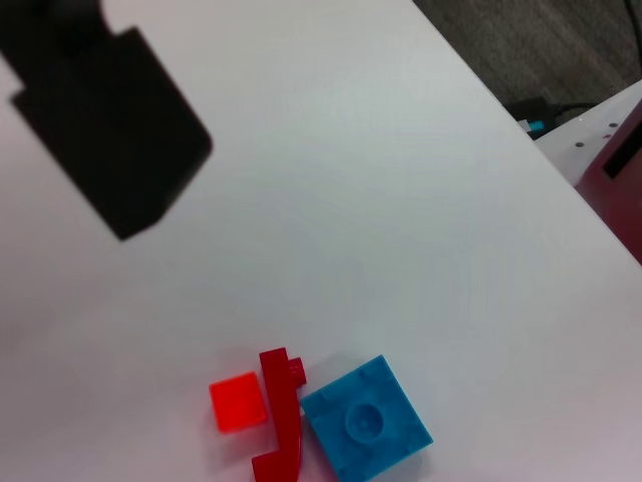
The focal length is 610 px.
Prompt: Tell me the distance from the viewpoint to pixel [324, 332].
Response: Approximately 21.7 centimeters.

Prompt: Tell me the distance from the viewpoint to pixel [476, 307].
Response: Approximately 21.9 centimeters.

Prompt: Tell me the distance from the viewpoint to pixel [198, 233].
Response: Approximately 23.2 centimeters.

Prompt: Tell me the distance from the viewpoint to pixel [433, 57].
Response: Approximately 25.8 centimeters.

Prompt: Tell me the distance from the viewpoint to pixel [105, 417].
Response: Approximately 20.8 centimeters.

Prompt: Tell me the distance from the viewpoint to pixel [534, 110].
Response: Approximately 104.8 centimeters.

